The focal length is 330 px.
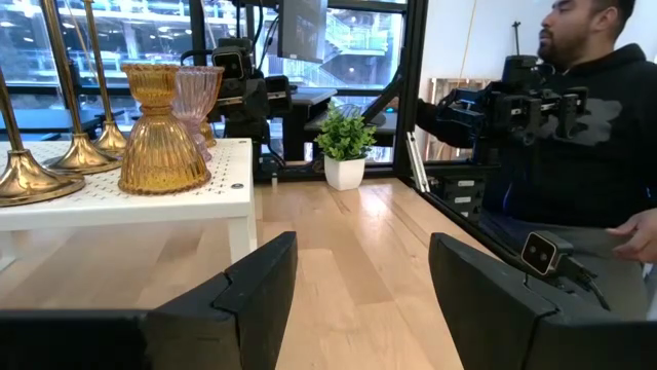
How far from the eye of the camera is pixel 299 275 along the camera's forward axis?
0.42 m

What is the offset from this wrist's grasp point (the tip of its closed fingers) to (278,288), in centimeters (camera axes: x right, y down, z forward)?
(-2.3, 0.6, -2.7)

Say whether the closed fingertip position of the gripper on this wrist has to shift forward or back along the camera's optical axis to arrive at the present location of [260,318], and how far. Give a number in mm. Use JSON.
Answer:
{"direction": "back", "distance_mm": 40}

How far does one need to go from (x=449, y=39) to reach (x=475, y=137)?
8.683ft

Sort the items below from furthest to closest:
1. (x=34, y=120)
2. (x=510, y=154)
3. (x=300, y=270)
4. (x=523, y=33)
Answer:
(x=523, y=33), (x=34, y=120), (x=510, y=154), (x=300, y=270)

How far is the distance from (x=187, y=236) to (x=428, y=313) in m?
0.36

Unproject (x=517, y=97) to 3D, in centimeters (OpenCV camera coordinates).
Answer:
(38.7, -19.0, 68.6)

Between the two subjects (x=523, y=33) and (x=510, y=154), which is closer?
(x=510, y=154)

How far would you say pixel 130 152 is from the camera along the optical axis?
25.4cm

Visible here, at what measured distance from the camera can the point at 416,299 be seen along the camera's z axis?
0.38 metres

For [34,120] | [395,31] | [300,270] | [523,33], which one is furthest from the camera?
[395,31]

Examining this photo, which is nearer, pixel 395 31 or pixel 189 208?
pixel 189 208

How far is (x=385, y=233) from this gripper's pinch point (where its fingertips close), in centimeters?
44.1

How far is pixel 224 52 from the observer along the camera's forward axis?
544 millimetres

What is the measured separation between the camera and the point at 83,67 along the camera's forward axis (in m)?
2.90

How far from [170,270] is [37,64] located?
358.5cm

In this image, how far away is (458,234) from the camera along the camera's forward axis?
54.6cm

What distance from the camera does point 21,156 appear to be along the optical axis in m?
0.25

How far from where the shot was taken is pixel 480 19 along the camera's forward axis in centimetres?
300.1

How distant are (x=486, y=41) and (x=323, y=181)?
9.989 ft

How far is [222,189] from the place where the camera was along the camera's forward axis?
26.4 cm

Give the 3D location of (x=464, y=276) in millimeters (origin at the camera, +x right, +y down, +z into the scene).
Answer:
(33, 22, 83)

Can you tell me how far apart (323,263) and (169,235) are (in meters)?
0.25

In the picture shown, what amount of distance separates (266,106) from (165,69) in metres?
0.31

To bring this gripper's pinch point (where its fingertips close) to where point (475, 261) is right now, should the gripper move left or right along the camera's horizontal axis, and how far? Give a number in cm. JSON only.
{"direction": "right", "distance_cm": 2.6}

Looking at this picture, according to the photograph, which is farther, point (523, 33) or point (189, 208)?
point (523, 33)

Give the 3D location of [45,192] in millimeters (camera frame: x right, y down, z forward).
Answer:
(-208, 3, 239)
